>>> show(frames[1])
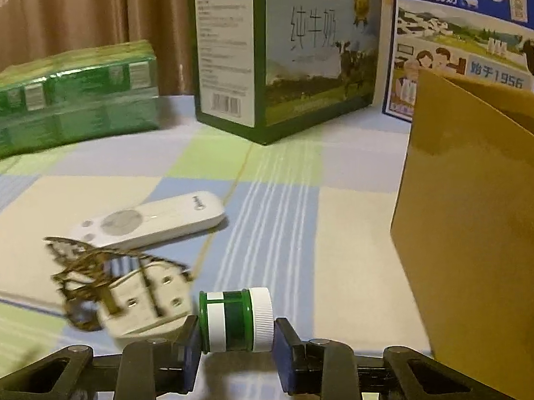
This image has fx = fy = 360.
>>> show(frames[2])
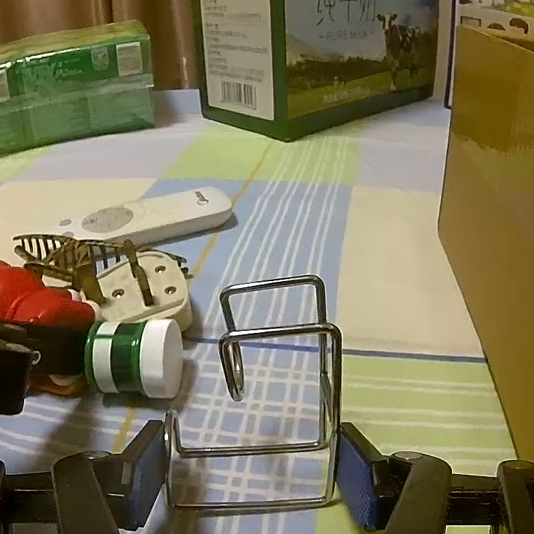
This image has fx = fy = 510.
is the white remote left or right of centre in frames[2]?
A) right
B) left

B

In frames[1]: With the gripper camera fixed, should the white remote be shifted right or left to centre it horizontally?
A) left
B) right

B

